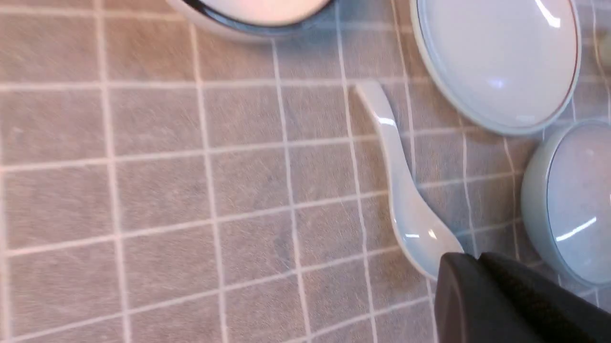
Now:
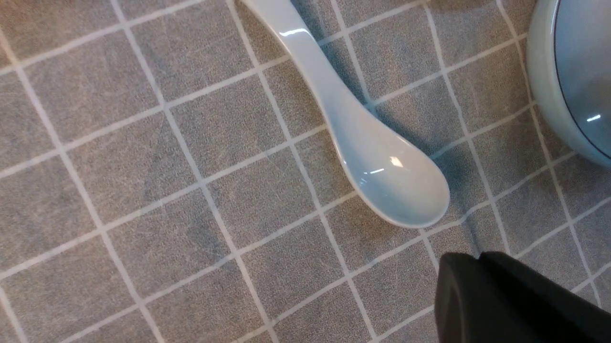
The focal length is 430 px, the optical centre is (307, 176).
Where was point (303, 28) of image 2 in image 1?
[393, 122]
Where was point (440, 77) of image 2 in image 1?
[462, 183]
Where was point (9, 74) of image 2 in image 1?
[192, 89]
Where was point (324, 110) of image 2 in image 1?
[391, 180]
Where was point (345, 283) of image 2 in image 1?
[369, 319]
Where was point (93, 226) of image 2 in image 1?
[209, 216]
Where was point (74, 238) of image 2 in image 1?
[191, 221]
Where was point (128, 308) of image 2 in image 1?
[211, 291]
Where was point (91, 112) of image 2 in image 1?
[237, 131]
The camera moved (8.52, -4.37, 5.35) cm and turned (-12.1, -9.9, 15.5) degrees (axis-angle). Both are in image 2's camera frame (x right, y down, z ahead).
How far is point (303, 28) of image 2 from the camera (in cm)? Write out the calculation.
Match in image 1: (393, 122)
Lens distortion: small
Corrected for the turn = (393, 122) rotated by (12.1, 9.9, -15.5) degrees = (448, -13)
Disparity in x = 448 - 303 = 145 px
Pixels from centre = 448 - 307 = 141 px
Depth = (focal length * move right - pixels from centre * move ahead) / disparity = (430 * 8.52 - 141 * 5.35) / 145 = (3663.6 - 754.35) / 145 = 2909.25 / 145 = 20.1 cm
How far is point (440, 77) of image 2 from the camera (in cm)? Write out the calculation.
Match in image 1: (462, 183)
Lens distortion: small
Corrected for the turn = (462, 183) rotated by (12.1, 9.9, -15.5) degrees = (541, 31)
Disparity in x = 541 - 440 = 101 px
Pixels from centre = 541 - 307 = 234 px
Depth = (focal length * move right - pixels from centre * move ahead) / disparity = (430 * 8.52 - 234 * 5.35) / 101 = (3663.6 - 1251.9) / 101 = 2411.7 / 101 = 23.9 cm
